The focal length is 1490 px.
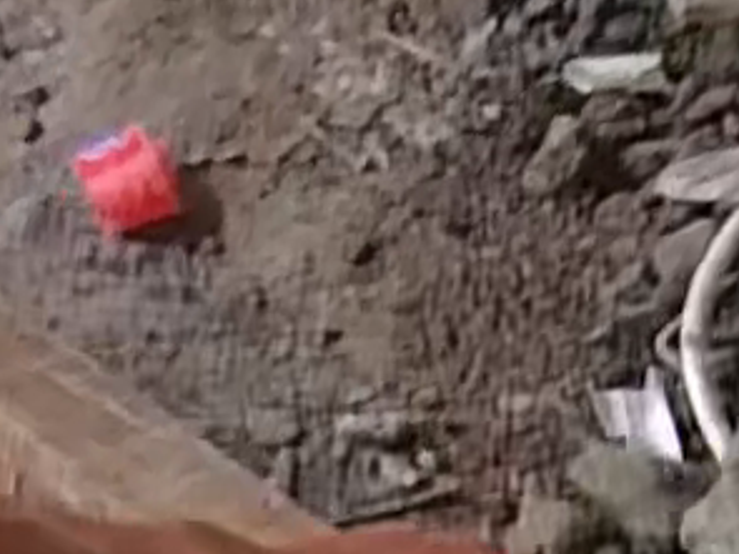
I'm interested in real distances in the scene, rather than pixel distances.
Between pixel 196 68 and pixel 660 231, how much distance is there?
10.81 inches

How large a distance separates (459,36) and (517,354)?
0.21 m

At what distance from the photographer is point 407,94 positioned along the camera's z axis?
78.7 centimetres

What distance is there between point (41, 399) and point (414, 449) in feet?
0.67

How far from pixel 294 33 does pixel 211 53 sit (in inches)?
1.89

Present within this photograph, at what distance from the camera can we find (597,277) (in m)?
0.71

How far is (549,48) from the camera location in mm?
803

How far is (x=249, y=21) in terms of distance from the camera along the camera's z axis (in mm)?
841

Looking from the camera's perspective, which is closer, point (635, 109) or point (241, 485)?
point (241, 485)

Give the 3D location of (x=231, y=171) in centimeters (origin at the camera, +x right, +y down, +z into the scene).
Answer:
(-7.2, -5.5, 77.4)

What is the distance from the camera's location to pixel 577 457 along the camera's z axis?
0.63 m

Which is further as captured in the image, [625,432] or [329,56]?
[329,56]

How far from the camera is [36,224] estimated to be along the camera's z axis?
75.5cm

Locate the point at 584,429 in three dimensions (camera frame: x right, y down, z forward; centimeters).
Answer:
(9.2, 6.5, 64.0)

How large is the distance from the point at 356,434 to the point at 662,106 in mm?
247

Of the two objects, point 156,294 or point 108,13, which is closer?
point 156,294

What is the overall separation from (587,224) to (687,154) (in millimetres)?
60

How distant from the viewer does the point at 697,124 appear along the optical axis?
2.458 feet

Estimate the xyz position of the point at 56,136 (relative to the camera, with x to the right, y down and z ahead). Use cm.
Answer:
(-16.5, -7.4, 78.4)

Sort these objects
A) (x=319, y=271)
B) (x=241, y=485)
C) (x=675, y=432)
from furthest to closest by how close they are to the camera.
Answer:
(x=319, y=271)
(x=675, y=432)
(x=241, y=485)

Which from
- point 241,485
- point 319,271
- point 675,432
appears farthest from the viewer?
point 319,271

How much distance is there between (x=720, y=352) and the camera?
0.66m

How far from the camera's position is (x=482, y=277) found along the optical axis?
27.74 inches
